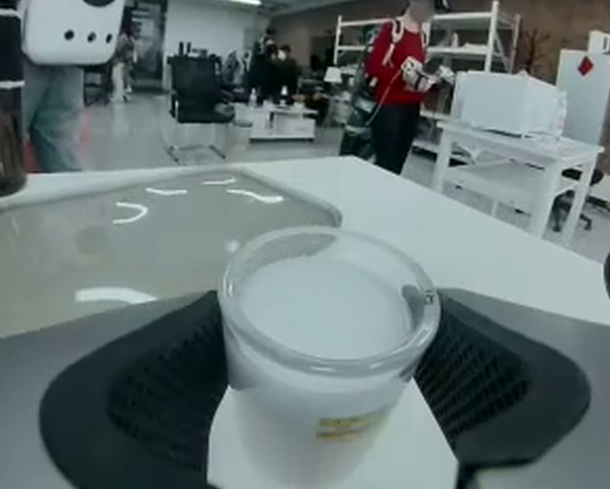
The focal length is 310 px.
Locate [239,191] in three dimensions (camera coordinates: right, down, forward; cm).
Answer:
(-9.4, -7.3, 44.7)

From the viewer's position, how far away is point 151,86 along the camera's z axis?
17.637 feet

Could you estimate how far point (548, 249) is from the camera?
1.197 ft

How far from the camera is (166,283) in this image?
0.266 meters

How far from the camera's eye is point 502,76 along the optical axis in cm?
107.6

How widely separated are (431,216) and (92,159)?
3.059m

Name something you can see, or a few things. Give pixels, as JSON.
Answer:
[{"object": "small translucent white plastic cup", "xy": [324, 329]}]

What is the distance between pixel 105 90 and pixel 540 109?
6.524 m

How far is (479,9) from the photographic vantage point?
9.838 ft

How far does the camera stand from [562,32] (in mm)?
2354

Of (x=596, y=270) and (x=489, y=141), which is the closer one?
(x=596, y=270)

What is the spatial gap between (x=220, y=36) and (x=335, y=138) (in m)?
3.074

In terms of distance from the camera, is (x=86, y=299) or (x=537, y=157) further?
(x=537, y=157)

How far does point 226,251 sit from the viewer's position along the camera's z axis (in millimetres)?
319

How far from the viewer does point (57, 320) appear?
204 millimetres

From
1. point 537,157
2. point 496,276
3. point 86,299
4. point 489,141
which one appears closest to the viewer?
point 86,299

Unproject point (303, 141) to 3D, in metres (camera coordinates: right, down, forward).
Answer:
(-0.022, -1.354, 4.048)

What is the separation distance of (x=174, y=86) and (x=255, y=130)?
3.986 feet
